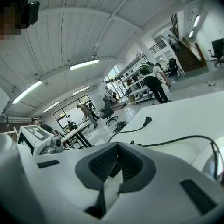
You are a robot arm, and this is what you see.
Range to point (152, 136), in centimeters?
17.6
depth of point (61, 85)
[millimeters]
2639
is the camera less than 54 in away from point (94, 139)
no
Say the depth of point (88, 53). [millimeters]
1810
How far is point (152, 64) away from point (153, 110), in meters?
1.583
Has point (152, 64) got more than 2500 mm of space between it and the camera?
no
